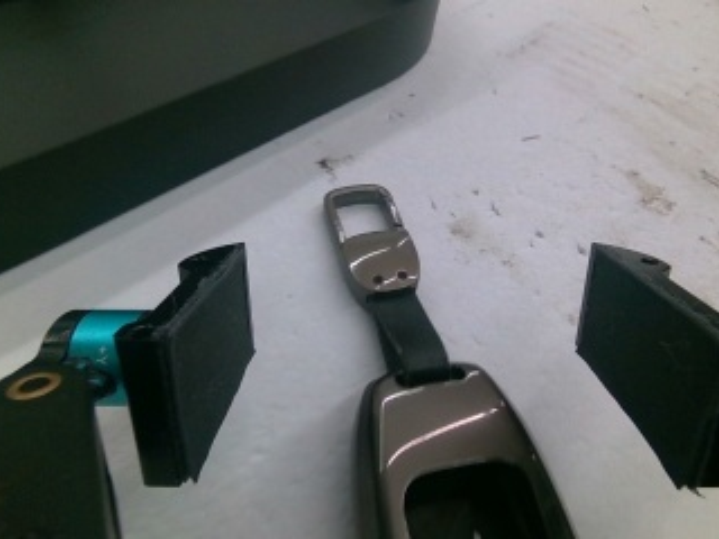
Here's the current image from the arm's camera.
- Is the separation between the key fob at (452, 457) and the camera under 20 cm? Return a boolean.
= True
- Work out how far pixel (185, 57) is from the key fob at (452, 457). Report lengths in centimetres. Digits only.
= 17.9
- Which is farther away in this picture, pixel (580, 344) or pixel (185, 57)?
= pixel (185, 57)
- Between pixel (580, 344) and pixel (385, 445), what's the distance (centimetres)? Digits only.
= 4.7
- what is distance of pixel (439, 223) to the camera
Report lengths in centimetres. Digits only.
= 15.5
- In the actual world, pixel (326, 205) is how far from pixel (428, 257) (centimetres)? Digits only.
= 3.5
